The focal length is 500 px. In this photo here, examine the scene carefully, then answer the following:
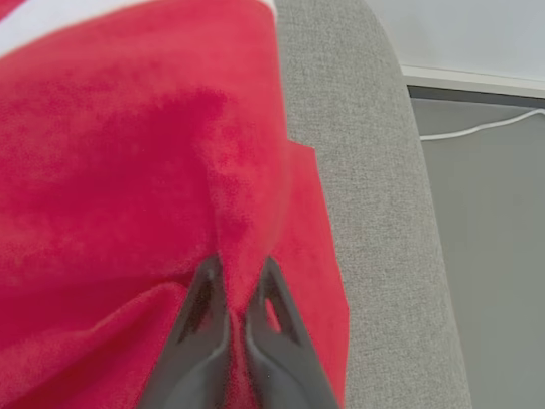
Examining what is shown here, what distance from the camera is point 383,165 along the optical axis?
30.8cm

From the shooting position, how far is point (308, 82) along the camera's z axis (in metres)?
0.310

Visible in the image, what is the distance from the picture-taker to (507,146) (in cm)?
72.7

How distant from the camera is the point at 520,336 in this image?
63.3 centimetres

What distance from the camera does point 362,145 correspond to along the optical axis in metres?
0.307

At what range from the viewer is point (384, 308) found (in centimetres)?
27.0

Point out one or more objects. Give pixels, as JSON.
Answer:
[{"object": "garment", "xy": [13, 228]}]

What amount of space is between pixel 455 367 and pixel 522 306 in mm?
432

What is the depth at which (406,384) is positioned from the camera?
26.1 cm

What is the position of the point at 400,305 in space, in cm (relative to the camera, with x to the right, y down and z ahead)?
(7.1, 5.7, 27.5)

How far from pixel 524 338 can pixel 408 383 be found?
0.456 metres

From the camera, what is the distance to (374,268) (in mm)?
276

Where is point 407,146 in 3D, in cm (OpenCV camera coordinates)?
(8.7, -3.7, 32.4)

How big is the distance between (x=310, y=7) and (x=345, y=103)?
0.255 ft
